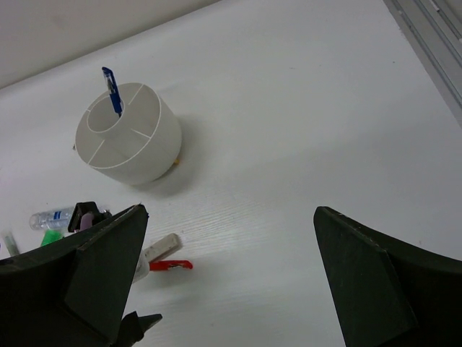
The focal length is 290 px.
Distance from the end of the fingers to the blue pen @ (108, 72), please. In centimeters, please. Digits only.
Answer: 31.2
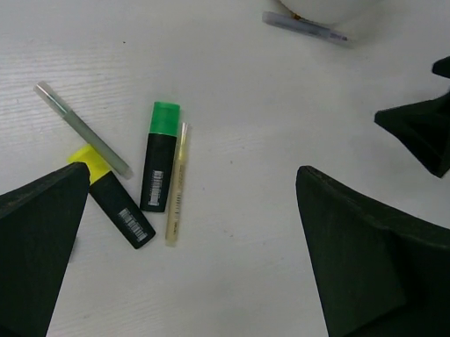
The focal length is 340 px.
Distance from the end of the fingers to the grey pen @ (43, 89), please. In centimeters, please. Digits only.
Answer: 22.9
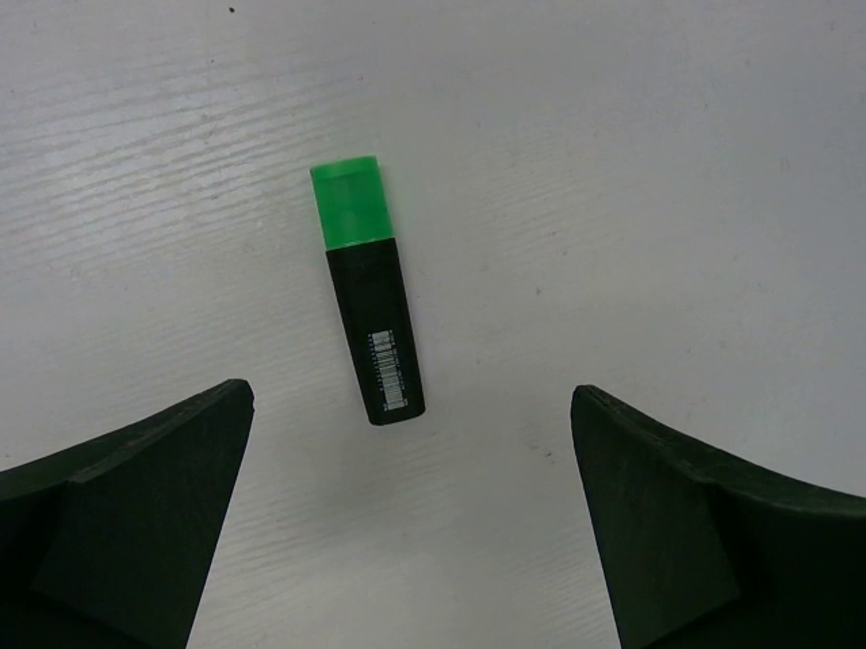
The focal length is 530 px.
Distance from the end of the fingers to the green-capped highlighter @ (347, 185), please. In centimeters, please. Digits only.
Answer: 9.0
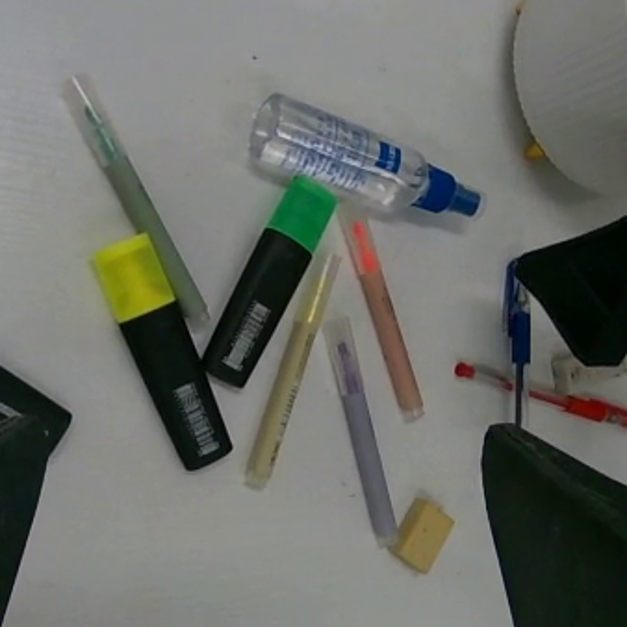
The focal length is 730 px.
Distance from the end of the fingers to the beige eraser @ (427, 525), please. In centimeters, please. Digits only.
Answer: 25.0
